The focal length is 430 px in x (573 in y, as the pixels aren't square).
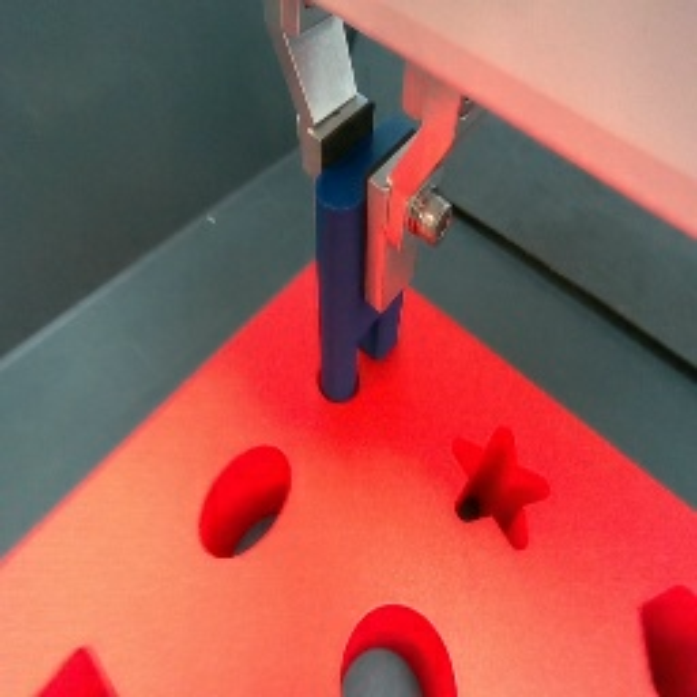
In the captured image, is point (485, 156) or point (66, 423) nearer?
point (66, 423)

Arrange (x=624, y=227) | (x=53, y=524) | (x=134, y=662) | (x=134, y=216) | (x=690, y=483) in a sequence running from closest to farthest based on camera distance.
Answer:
1. (x=134, y=662)
2. (x=53, y=524)
3. (x=690, y=483)
4. (x=624, y=227)
5. (x=134, y=216)

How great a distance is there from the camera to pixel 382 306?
0.140m

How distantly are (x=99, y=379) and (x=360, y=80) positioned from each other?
25.6 cm

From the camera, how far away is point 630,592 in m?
0.142

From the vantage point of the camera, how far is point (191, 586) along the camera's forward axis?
0.140 metres

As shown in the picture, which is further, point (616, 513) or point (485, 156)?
point (485, 156)

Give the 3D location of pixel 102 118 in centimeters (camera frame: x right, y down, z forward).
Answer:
(-14.0, -10.1, 24.6)

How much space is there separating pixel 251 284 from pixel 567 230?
0.205 meters

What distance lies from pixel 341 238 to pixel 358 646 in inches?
4.34

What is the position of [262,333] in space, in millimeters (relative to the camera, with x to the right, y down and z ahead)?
(-35, -5, 193)

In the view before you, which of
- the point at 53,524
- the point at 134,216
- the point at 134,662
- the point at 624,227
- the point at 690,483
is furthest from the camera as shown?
the point at 134,216

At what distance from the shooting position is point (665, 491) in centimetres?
16.0

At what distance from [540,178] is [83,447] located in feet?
0.978

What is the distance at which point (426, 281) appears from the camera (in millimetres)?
281

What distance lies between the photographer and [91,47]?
0.233 metres

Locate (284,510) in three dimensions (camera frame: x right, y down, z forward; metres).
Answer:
(-0.020, 0.044, 0.153)

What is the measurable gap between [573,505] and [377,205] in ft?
0.369

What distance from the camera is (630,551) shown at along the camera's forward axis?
0.148 meters

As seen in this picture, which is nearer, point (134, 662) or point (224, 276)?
point (134, 662)

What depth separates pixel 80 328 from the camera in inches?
10.13

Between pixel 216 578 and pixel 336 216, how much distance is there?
98mm

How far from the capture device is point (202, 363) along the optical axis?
246 mm
